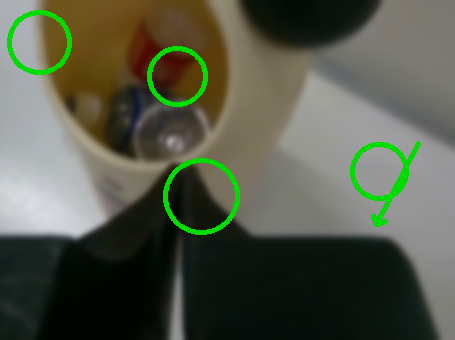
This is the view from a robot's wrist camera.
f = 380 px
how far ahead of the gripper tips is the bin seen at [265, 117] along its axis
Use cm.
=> 7.4 centimeters.
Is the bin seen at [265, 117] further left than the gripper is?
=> No.
